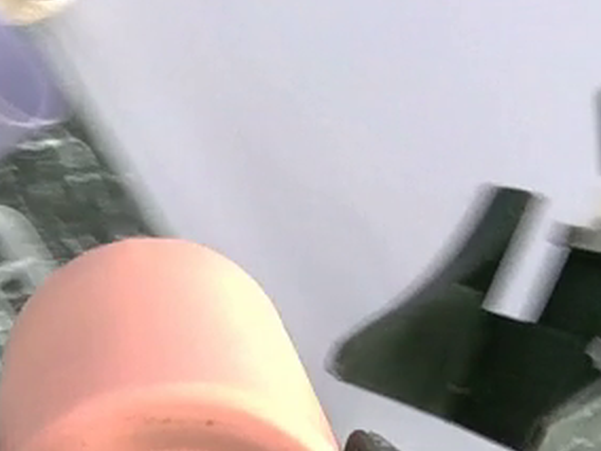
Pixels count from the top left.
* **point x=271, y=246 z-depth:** 85.0 cm.
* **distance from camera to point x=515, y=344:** 34.2 cm.
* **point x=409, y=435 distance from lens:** 86.5 cm.
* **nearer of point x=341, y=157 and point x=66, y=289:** Point x=66, y=289.
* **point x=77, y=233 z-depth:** 68.8 cm.
